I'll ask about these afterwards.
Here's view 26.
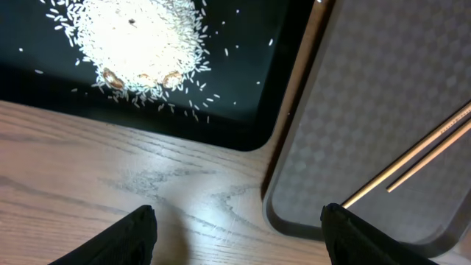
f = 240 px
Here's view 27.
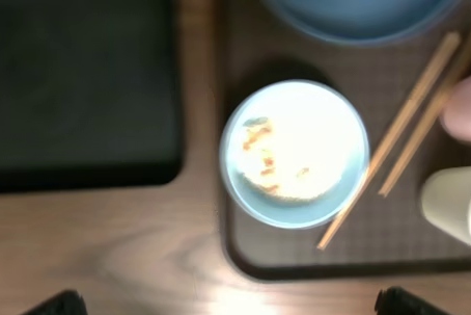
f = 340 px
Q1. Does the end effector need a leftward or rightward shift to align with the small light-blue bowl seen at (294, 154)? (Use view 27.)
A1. Right

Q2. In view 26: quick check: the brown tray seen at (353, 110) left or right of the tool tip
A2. Right

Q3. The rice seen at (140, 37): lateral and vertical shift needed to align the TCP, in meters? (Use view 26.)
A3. Left: 0.088 metres and up: 0.055 metres

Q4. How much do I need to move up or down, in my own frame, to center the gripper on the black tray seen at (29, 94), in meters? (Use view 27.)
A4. Up: 0.015 metres

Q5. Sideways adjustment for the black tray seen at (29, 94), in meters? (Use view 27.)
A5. Left: 0.182 metres

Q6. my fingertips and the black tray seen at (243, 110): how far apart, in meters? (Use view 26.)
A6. 0.166 metres

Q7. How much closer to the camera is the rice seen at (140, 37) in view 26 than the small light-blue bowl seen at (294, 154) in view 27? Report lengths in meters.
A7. 0.093 metres

